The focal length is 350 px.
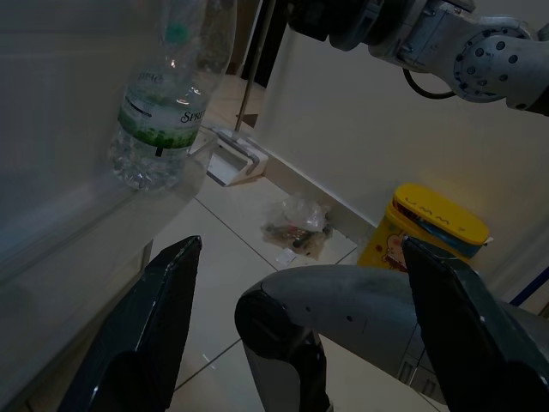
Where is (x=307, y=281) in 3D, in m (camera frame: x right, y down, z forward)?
(0.032, 0.081, 0.370)

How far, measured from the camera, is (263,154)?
1260 mm

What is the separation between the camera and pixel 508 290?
0.970m

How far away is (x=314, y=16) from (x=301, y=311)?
27.6 cm

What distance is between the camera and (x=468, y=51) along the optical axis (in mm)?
254

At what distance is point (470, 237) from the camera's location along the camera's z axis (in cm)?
84.0

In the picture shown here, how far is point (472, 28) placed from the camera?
0.247 m

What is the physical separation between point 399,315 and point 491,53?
21.3cm

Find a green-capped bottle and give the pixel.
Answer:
(162, 116)

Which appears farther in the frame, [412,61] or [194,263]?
[412,61]

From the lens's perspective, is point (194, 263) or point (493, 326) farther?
point (194, 263)

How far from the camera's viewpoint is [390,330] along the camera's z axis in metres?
0.299

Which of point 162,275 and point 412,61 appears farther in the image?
point 412,61

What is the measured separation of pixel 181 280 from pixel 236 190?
1.104 metres

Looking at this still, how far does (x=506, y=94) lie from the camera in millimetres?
260

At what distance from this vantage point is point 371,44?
26.0 cm

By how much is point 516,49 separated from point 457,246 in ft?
2.272

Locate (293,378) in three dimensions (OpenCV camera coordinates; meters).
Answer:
(0.020, 0.211, 0.422)
